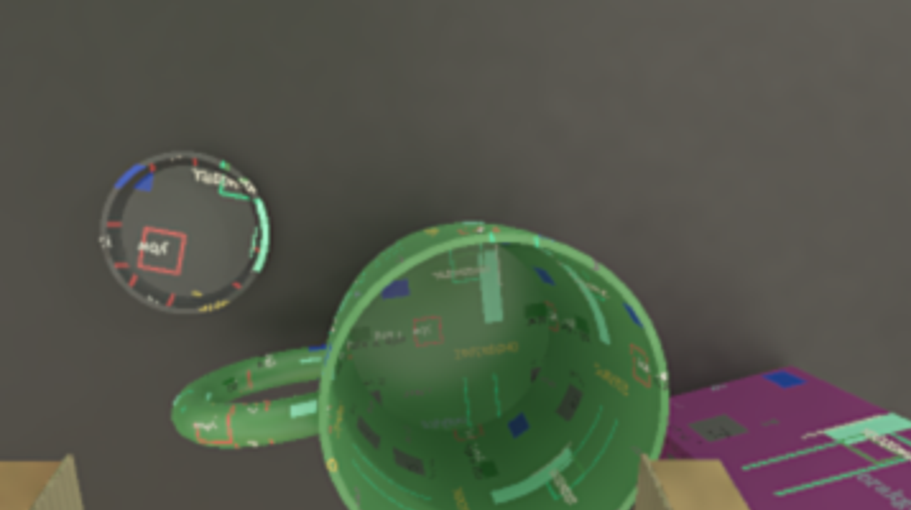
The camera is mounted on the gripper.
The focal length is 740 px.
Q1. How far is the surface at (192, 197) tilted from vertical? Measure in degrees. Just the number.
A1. 90

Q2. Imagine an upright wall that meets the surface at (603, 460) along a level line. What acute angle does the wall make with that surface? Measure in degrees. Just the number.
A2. 2

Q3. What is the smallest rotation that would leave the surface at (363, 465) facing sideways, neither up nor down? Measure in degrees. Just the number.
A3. 3

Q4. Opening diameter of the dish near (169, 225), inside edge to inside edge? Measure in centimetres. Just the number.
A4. 4.7

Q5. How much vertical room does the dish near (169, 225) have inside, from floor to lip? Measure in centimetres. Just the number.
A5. 0.6

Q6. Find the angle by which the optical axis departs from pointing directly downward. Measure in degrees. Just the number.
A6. 12

